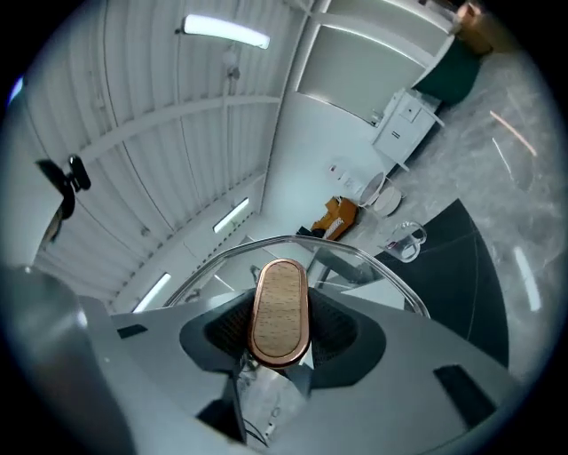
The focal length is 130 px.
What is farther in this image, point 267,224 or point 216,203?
point 267,224

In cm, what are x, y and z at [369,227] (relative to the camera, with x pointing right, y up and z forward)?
(149.8, -5.0, 210.6)

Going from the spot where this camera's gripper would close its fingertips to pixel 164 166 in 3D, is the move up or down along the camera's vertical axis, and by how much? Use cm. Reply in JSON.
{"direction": "up", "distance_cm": 80.6}

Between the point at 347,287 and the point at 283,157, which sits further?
the point at 283,157

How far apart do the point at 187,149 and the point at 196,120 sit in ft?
1.387

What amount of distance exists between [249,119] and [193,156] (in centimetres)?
131.6

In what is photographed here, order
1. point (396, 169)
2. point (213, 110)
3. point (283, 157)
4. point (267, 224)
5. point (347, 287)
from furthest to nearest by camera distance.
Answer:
point (267, 224) > point (283, 157) > point (396, 169) > point (213, 110) > point (347, 287)

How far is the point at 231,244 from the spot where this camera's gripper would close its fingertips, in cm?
461.8

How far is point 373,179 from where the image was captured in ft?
6.018

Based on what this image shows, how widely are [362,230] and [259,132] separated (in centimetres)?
299.0

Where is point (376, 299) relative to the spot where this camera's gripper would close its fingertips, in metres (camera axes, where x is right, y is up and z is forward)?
(0.262, -0.155, 0.189)

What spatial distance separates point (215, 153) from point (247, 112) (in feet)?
3.141

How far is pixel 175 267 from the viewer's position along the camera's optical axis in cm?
253.8

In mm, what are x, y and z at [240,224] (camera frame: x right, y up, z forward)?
(-1574, -8, 4701)

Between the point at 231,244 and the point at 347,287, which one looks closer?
the point at 347,287

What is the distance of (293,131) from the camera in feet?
8.823

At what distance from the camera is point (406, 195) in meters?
1.429

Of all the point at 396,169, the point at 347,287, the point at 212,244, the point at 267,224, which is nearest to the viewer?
the point at 347,287

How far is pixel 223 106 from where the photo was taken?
4.451 ft

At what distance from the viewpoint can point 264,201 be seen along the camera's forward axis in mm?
4682

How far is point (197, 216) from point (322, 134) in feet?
10.031

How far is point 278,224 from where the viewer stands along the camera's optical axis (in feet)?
16.584

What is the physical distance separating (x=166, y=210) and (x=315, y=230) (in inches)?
132.40

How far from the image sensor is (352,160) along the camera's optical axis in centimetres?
243.9

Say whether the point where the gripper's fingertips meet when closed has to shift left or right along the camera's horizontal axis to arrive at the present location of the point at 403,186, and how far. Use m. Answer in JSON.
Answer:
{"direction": "right", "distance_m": 1.834}

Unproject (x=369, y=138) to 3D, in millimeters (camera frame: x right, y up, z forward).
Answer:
(1614, 1615, 2010)

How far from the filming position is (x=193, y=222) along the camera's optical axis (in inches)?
91.62
